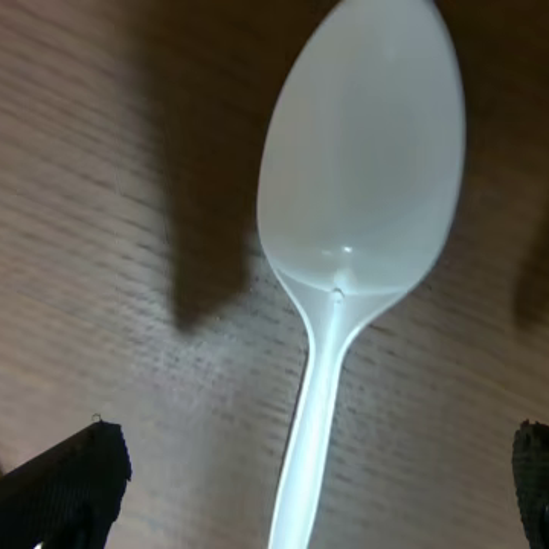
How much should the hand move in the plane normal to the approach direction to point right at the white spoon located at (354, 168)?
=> 0.9 cm right / 5.0 cm up
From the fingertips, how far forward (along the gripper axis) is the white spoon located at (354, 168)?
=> 2.0 cm
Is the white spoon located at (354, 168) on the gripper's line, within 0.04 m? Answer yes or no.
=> no
